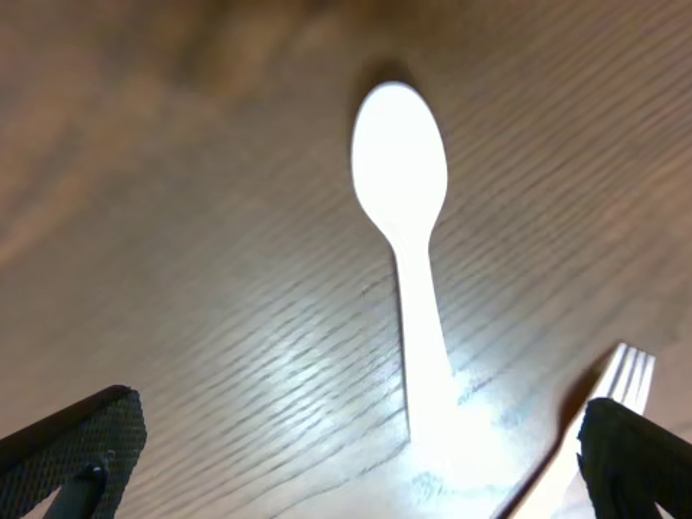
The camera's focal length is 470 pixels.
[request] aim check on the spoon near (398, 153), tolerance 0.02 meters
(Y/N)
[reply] N
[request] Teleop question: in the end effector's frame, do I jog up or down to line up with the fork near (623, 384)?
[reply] down
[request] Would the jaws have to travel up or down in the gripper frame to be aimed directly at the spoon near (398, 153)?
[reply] up
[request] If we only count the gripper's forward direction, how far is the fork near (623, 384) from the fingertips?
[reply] approx. 0.092 meters
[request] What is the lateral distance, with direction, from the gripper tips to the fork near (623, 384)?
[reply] 0.116 meters right
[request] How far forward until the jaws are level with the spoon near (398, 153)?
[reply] approx. 0.098 meters
